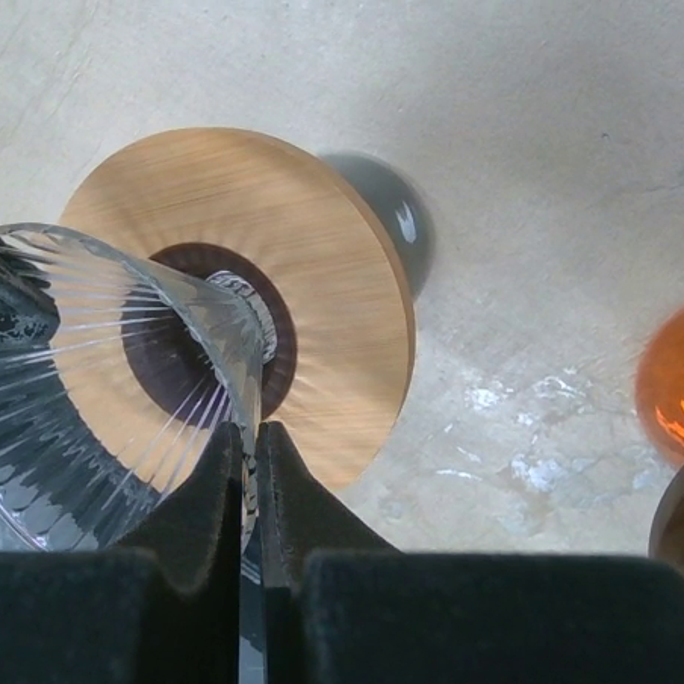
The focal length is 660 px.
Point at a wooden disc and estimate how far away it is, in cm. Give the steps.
Pixel: (221, 188)
Endpoints: (141, 140), (402, 400)
Span in the image = √((402 − 141)² + (400 − 140)²) = 368 px
Real span ≈ 10.2 cm
Distance = focal length × real span ÷ span in the image = 660 × 10.2 ÷ 368 = 18.3 cm
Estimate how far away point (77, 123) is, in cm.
35.3
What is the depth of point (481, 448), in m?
0.32
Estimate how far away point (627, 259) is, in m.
0.27
